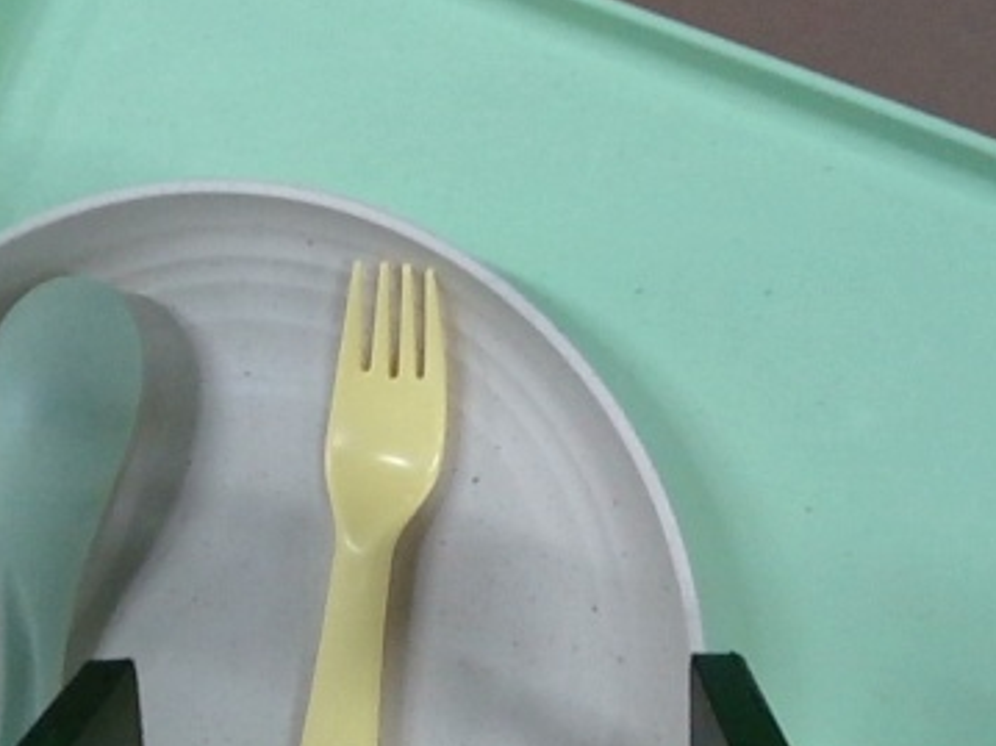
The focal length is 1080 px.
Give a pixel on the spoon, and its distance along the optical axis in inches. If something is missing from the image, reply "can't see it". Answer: (51, 434), 7.8 inches
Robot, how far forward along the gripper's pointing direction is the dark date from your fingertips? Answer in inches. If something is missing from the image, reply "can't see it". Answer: can't see it
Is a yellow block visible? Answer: no
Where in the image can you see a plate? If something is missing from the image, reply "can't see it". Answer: (536, 741)
